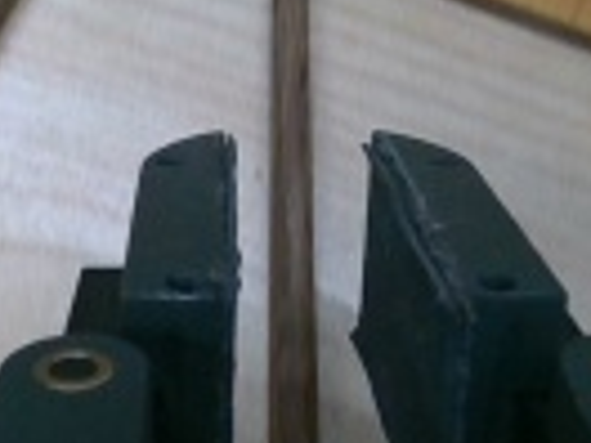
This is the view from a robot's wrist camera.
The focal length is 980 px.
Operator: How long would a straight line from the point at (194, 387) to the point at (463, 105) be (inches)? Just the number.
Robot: 3
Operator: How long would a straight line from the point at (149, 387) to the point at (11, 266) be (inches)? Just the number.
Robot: 3
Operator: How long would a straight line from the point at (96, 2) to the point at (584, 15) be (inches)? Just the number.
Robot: 3
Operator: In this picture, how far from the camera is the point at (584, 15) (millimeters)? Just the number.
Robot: 148
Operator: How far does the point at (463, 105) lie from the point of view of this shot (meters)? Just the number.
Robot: 0.15
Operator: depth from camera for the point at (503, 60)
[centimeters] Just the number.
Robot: 15
